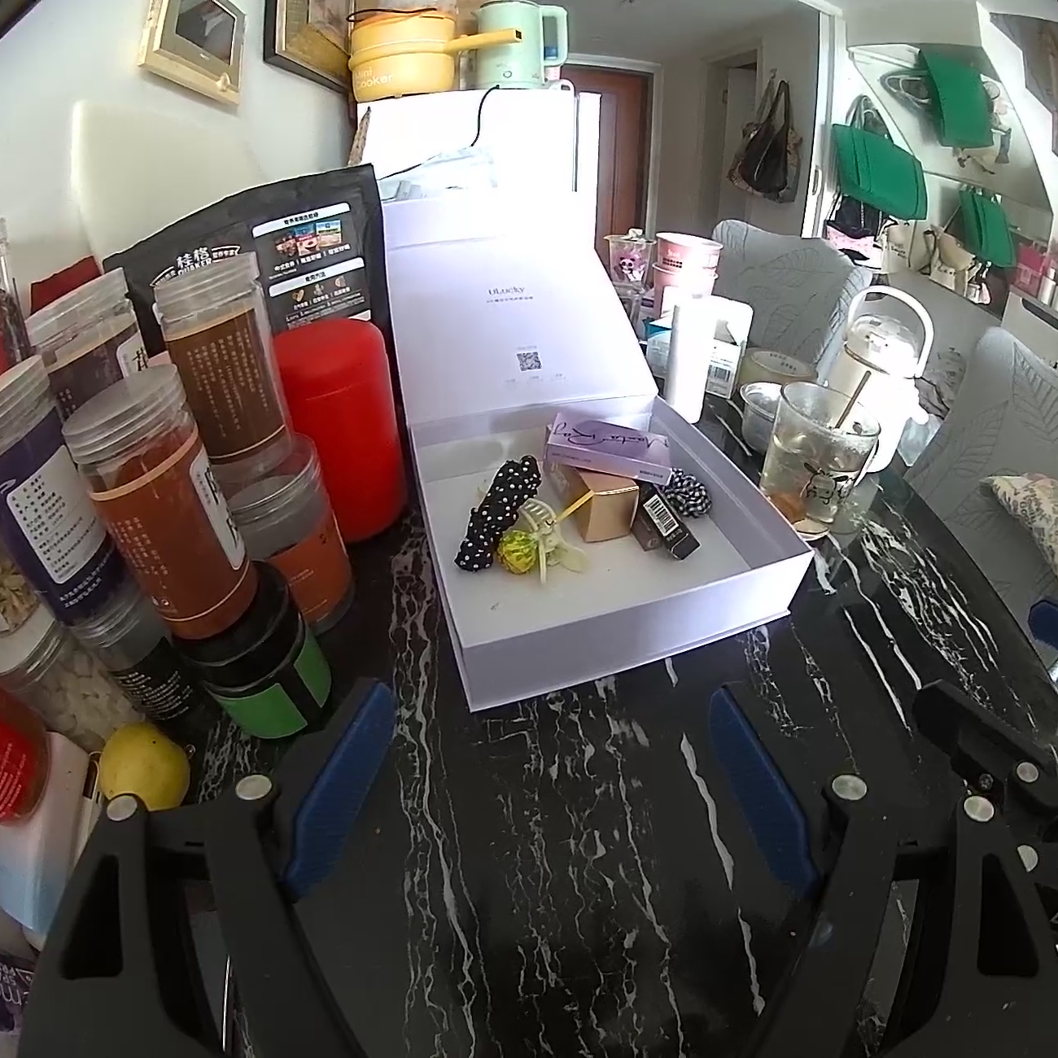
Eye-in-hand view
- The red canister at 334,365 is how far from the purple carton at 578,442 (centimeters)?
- 17.2 cm
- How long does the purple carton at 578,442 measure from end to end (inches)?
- 3.5 in
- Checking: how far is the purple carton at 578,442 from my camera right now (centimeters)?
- 34.3 cm
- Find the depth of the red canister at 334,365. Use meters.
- 0.275 m
